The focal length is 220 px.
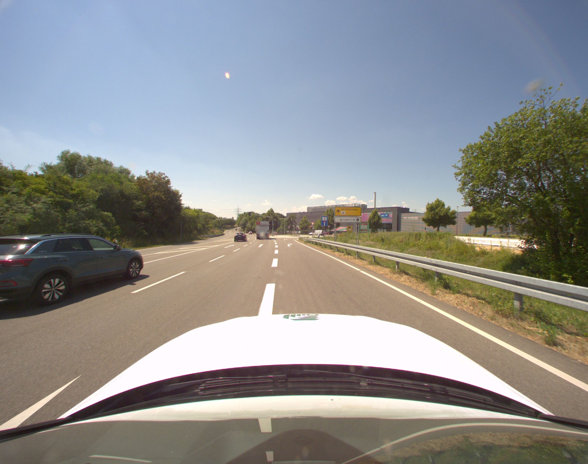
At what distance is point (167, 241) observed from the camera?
114 feet

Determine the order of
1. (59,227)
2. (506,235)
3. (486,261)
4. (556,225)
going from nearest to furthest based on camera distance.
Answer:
1. (556,225)
2. (506,235)
3. (486,261)
4. (59,227)

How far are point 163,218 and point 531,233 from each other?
3870 centimetres

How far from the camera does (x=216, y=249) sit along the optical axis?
20.5 metres

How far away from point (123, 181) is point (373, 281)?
1651 inches

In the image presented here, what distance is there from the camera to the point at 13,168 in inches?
828

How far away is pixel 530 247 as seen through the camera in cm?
1018

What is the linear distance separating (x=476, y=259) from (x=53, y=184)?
34.4 m

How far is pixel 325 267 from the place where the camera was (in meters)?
9.20

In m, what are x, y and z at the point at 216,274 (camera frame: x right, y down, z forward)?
(-3.00, 1.58, 8.07)

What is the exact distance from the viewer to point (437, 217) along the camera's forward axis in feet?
195

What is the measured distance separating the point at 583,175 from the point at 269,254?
15061 millimetres

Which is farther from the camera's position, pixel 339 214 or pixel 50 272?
pixel 339 214

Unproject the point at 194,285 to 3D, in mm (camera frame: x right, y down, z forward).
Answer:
(-2978, 1569, 6353)

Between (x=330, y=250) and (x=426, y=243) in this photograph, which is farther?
(x=426, y=243)

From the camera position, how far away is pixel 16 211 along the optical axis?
14899mm

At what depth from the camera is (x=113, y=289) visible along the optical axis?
6.14 m

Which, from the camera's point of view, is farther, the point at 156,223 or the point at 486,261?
the point at 156,223

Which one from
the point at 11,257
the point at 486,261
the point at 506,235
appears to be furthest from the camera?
the point at 486,261

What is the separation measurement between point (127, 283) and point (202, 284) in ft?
7.79

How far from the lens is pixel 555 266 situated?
8.97 m

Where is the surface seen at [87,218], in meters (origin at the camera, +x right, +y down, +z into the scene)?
(-20.51, -1.14, 21.47)

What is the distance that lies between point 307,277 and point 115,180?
4347 centimetres
